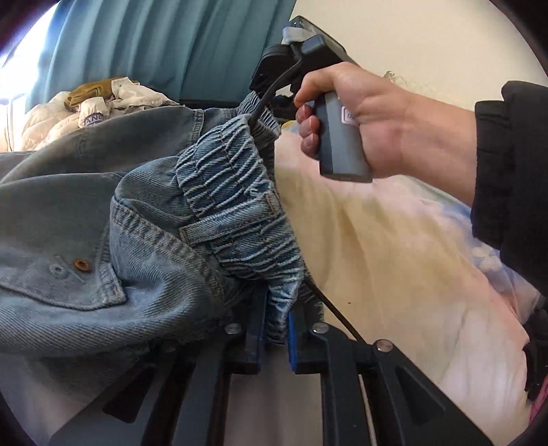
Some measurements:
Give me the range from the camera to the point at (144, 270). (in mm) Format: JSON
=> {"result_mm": 76}
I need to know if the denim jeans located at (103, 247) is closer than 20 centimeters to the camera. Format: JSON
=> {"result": true}
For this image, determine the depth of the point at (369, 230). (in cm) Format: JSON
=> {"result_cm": 26}
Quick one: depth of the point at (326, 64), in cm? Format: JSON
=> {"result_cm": 14}
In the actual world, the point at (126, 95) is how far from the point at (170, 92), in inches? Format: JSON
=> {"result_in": 21}
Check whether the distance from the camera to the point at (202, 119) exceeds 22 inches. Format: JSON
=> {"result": false}
